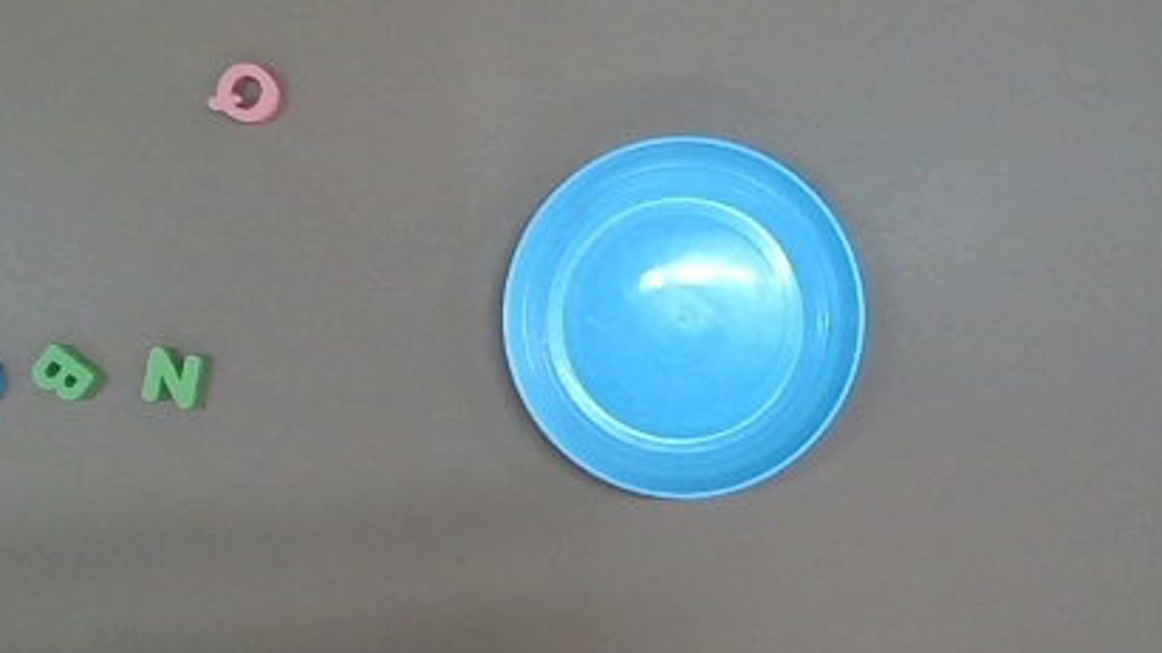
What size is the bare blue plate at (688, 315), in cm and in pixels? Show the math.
Actual size ≈ 20.0 cm
Edges: (501, 318), (866, 318)
Size in pixels = 866 − 501 = 365 px
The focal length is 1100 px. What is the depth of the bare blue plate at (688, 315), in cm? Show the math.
Depth = focal length × actual size ÷ size in pixels = 1100 × 20.0 ÷ 365 = 60.3 cm
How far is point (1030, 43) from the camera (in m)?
0.617
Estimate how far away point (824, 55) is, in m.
0.617
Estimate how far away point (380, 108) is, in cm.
61.7
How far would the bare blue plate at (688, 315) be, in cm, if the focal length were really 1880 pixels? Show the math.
Depth = focal length × actual size ÷ size in pixels = 1880 × 20.0 ÷ 365 = 103.0 cm
